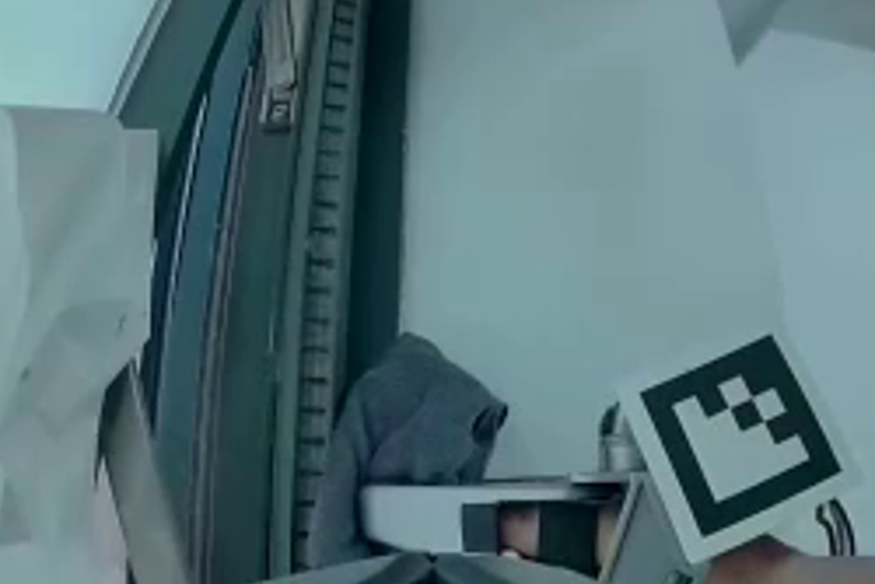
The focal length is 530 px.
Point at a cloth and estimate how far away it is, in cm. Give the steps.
Location: (418, 417)
Endpoints: (308, 539), (472, 376)
Apparent size = sqrt((472 - 308)^2 + (539 - 376)^2) = 231 px
True size: about 11.0 cm
Depth = focal length * true size / apparent size = 530 * 11.0 / 231 = 25.2 cm
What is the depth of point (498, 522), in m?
0.194
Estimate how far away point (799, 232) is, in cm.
129.5
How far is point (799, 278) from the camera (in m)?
1.256
